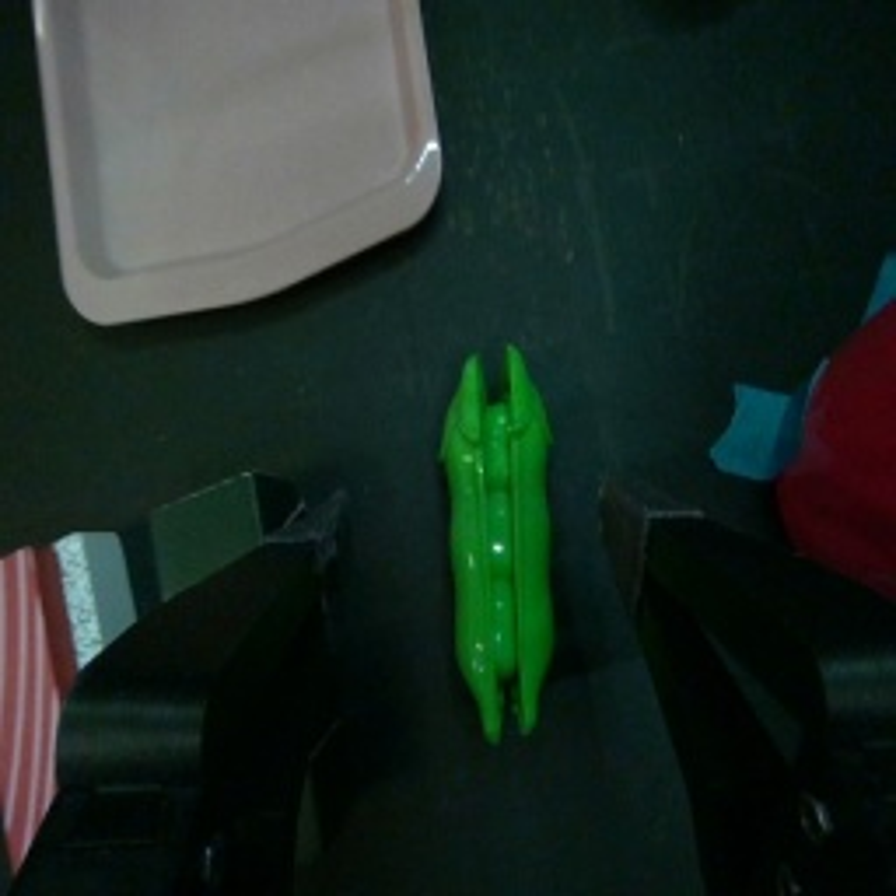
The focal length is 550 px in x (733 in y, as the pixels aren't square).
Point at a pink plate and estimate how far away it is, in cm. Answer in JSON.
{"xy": [211, 141], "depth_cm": 22.1}
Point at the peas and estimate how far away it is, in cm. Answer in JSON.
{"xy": [498, 561], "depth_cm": 17.2}
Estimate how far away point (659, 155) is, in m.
0.21
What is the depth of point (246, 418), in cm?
21.1
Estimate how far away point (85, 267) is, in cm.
21.0
